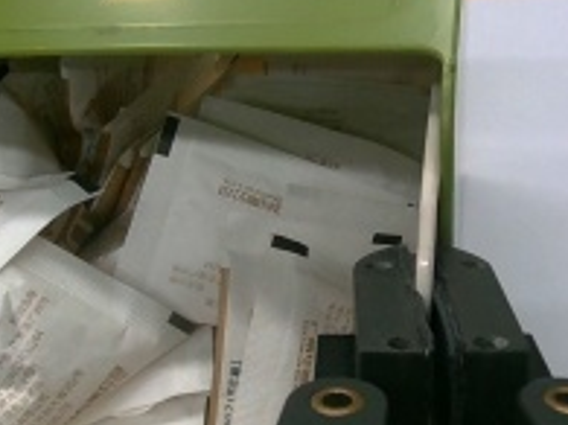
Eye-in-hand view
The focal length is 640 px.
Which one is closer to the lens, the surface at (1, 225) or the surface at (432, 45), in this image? the surface at (432, 45)
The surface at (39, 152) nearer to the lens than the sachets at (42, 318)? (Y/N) N
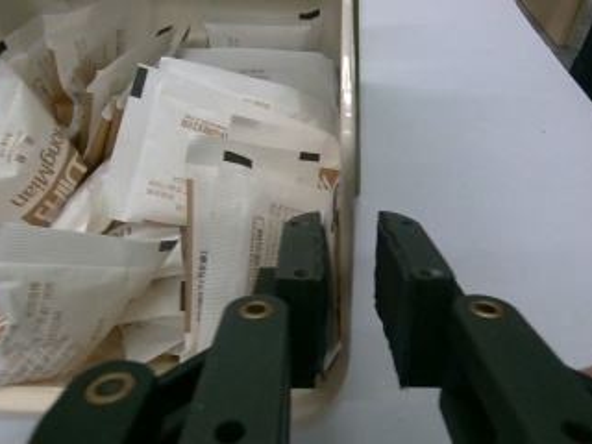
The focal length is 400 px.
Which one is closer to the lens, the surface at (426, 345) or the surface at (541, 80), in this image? the surface at (426, 345)
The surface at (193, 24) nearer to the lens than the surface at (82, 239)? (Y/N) N
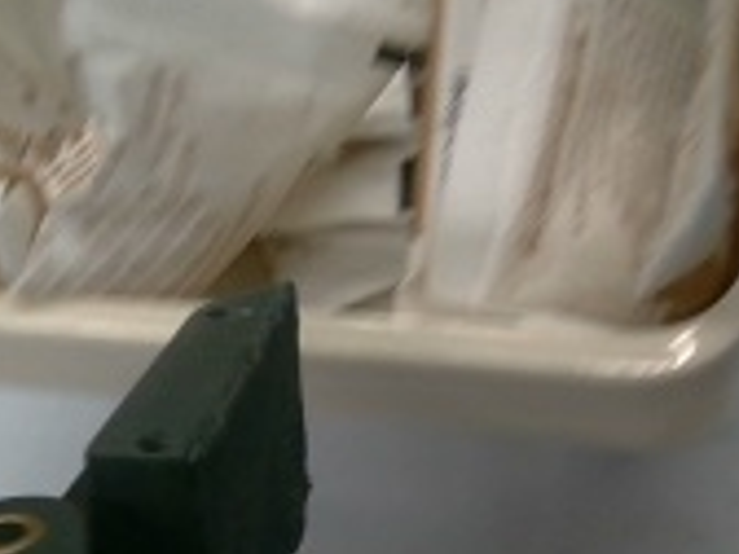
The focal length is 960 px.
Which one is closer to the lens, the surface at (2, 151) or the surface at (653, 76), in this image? the surface at (653, 76)
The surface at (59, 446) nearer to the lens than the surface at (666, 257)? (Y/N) N
